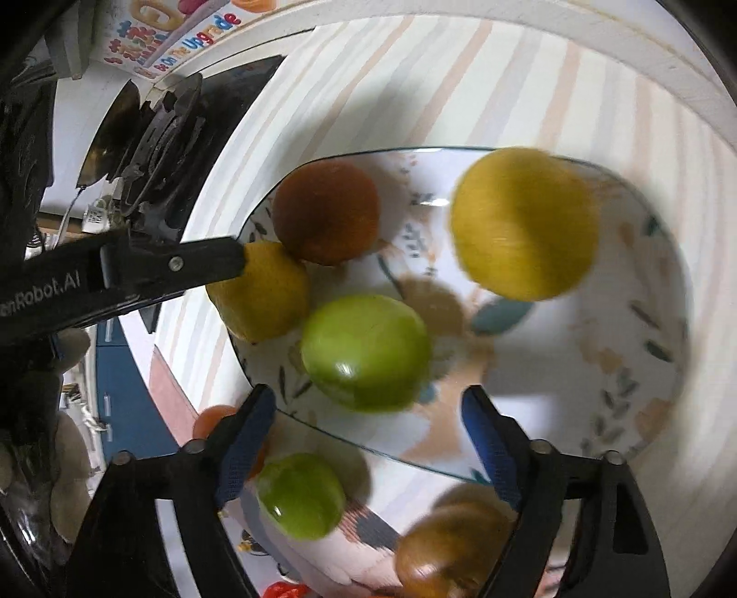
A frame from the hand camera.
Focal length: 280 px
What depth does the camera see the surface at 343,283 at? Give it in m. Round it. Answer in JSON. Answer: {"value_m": 0.17}
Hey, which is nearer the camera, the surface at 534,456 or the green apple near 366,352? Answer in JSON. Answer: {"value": "surface at 534,456"}
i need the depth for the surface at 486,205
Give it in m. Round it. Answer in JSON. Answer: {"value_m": 0.08}
